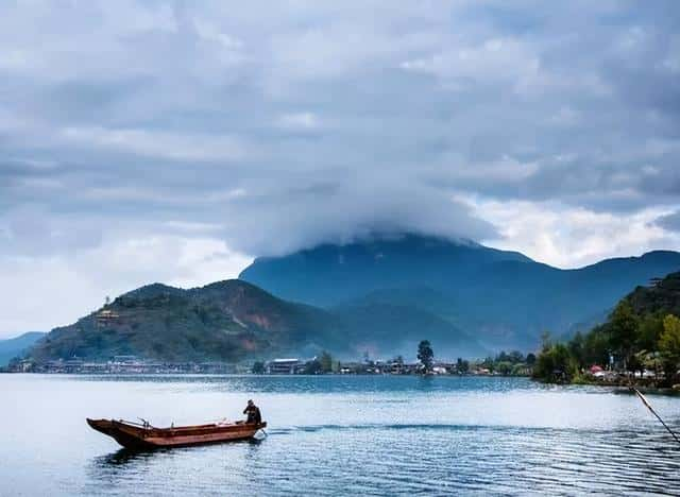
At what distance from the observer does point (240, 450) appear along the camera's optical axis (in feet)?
259

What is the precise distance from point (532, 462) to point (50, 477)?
34.7 meters

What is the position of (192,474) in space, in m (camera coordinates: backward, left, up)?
(-64.31, 10.32, -15.84)

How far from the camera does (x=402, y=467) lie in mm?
66000

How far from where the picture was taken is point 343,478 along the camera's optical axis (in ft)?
201

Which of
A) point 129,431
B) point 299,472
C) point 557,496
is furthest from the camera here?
point 129,431

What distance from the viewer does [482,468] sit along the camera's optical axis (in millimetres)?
65312

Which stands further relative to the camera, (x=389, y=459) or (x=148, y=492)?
(x=389, y=459)

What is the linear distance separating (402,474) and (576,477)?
455 inches

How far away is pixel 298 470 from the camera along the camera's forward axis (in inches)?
2574

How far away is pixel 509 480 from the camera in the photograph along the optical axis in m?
59.4

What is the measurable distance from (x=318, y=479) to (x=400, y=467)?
7770 mm

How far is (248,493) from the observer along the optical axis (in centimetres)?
5581

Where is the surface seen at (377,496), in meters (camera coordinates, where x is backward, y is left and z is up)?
(-53.53, -2.20, -14.49)

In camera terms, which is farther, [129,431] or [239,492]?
[129,431]

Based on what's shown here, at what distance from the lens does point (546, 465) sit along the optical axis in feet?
217

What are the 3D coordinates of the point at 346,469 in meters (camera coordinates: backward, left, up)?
(-65.38, -0.49, -15.80)

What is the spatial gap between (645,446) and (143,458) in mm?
41359

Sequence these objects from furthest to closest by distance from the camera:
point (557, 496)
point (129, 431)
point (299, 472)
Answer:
point (129, 431) > point (299, 472) > point (557, 496)

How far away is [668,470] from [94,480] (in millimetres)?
38672

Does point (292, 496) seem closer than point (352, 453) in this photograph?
Yes

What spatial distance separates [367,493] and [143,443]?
2928cm

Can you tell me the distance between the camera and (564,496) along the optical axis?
52656 mm
